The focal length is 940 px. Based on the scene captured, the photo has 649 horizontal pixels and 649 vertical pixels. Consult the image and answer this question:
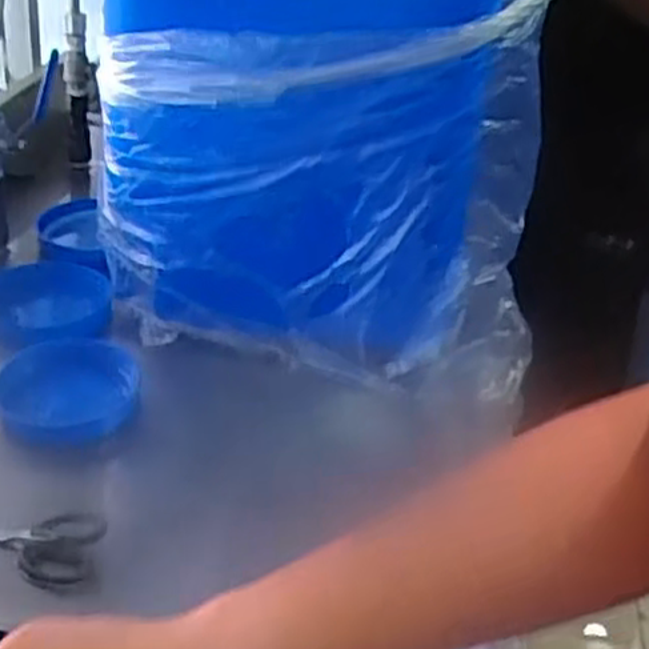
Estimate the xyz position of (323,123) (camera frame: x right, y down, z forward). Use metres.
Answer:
(-0.001, -0.160, 0.733)

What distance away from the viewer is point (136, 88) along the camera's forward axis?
74.3cm

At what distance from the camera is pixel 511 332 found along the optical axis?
870 millimetres

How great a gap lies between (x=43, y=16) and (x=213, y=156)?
28.64 inches

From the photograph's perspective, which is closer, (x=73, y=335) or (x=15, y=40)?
(x=73, y=335)

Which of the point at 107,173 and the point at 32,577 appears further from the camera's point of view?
the point at 107,173

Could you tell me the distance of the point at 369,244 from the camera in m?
0.795

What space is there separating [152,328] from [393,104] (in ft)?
1.050

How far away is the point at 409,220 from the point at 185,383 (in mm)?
242

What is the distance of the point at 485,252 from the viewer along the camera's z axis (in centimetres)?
81.9

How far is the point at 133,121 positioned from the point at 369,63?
204mm

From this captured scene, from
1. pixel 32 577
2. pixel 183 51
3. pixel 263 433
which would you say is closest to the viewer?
pixel 32 577

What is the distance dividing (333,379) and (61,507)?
271mm

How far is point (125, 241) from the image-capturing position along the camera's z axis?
840 millimetres

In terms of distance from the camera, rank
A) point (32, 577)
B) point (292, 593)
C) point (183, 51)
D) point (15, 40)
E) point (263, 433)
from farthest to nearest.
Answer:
point (15, 40) > point (263, 433) > point (183, 51) > point (32, 577) > point (292, 593)

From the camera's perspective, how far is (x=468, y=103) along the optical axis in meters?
0.727

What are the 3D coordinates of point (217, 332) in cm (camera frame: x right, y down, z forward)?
(-9.9, 0.7, 87.6)

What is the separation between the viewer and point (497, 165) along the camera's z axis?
0.775 meters

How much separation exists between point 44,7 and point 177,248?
692 millimetres

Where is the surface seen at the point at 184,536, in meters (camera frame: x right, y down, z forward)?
(-0.098, 0.147, 0.676)

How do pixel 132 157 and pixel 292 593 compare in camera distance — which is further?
pixel 132 157

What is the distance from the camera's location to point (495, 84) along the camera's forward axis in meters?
0.730

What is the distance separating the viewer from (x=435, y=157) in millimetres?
743
